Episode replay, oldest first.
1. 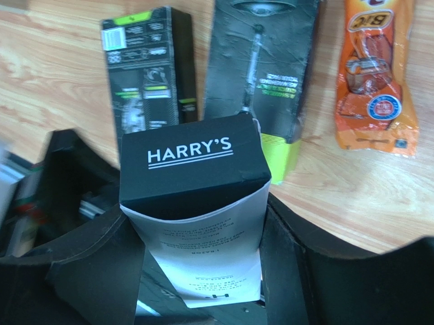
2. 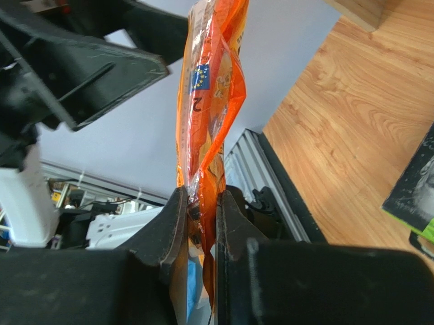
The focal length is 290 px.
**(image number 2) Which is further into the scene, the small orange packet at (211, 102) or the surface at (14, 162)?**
surface at (14, 162)

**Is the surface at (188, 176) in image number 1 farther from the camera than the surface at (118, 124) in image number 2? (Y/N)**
N

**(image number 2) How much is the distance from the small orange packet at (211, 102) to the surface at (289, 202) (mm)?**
425

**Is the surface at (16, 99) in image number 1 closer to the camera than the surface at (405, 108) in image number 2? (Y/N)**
N

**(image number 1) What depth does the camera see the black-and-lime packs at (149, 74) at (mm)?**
328

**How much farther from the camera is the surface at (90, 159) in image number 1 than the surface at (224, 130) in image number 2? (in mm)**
63

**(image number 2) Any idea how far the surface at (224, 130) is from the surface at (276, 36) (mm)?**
557

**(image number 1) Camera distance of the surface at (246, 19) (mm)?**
272

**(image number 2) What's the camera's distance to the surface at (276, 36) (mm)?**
614

